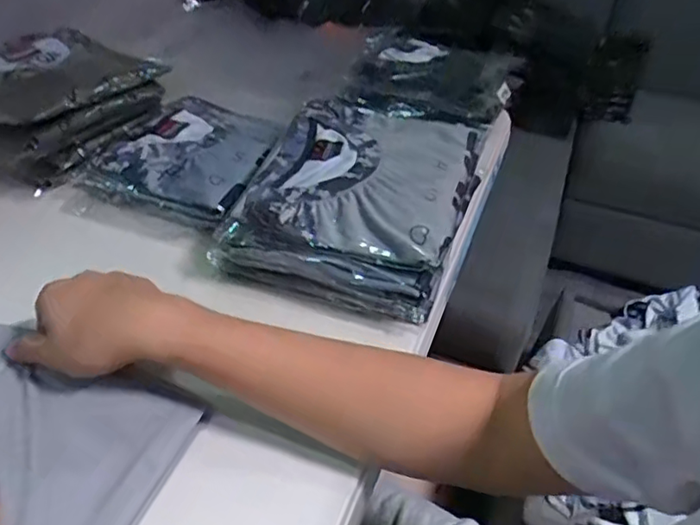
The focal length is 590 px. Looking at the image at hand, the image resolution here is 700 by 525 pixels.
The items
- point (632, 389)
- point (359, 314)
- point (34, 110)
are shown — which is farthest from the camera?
point (34, 110)

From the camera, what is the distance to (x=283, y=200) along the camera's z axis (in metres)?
0.531

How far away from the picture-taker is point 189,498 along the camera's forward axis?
390 millimetres

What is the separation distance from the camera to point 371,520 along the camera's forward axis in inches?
22.45

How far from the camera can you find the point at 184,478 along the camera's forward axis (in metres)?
0.397

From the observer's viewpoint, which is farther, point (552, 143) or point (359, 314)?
point (552, 143)

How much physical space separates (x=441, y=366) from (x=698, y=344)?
0.169m

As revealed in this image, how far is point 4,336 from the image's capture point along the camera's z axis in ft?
1.529

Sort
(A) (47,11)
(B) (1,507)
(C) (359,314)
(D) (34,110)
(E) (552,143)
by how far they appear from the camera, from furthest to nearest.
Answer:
(E) (552,143), (A) (47,11), (D) (34,110), (C) (359,314), (B) (1,507)

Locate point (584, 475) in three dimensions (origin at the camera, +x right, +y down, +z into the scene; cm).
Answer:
(12.7, 11.5, 32.0)

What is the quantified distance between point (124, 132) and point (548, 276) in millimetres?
1502

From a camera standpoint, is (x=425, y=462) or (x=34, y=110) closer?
(x=425, y=462)

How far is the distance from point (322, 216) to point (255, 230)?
6.0 cm

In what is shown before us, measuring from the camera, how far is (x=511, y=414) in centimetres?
38.1

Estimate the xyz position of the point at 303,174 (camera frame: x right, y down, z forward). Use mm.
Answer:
(-43, -82, 555)

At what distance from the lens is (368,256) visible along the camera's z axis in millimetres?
502

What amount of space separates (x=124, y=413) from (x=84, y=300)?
0.281ft

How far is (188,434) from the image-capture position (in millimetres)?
416

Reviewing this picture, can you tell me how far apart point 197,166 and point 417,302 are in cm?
28.8

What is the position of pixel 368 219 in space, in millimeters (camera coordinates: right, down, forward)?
(16, -37, 513)

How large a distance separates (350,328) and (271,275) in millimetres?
85

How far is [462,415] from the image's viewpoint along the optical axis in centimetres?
38.4

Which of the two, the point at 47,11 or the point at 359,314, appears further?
the point at 47,11
